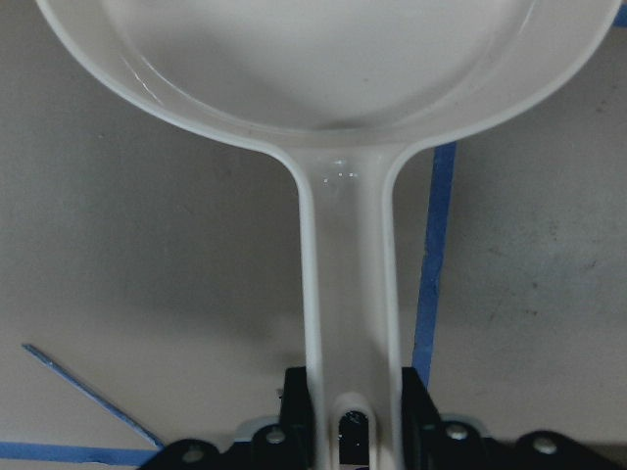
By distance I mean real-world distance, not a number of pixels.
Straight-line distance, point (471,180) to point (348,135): 8 centimetres.
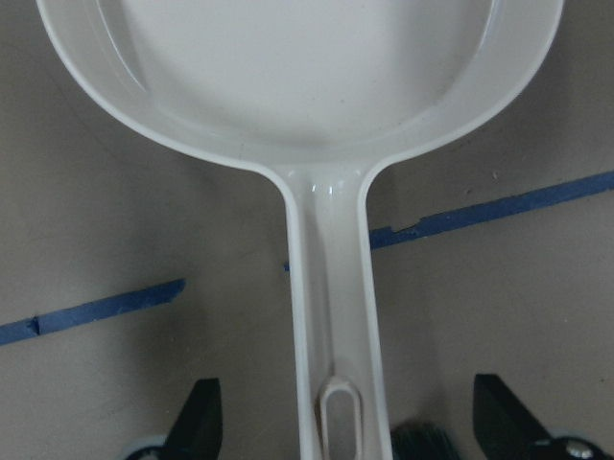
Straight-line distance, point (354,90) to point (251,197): 7 centimetres.
